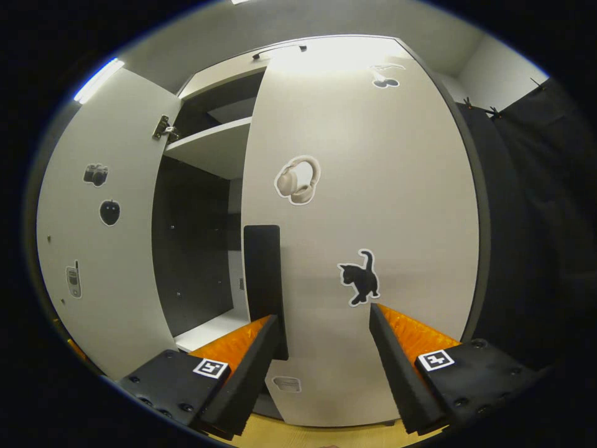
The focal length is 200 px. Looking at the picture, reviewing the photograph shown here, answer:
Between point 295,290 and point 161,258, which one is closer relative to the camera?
point 295,290

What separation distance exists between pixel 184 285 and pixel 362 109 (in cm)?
47.5

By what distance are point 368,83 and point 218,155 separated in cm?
31.8

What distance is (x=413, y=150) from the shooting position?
0.557 ft

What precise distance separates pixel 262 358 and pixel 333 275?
0.11 meters

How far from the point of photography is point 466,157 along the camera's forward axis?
0.15m

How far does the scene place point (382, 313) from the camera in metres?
0.12

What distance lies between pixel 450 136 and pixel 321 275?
23.2 centimetres

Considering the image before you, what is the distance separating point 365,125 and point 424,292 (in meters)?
0.21

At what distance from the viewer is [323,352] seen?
17.6 cm

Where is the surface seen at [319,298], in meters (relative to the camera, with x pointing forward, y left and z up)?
(0.182, -0.020, -0.084)

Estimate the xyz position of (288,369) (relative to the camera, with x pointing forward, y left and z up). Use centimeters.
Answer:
(18.3, 1.8, -20.2)

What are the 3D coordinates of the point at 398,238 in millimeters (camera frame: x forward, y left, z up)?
(169, -94, -15)

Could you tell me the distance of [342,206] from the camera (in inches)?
7.27

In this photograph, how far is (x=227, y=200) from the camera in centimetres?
56.8

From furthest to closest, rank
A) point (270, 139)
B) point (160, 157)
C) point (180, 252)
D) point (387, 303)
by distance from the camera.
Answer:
point (180, 252), point (160, 157), point (270, 139), point (387, 303)

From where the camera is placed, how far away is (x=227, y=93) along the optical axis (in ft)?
1.08

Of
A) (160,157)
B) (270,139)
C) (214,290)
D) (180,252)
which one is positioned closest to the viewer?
(270,139)

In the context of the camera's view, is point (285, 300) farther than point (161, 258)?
No

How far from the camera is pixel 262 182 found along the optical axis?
20.5cm

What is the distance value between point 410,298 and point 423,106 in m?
0.26

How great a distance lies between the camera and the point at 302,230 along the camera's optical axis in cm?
19.2

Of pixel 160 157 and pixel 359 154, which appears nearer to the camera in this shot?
pixel 359 154
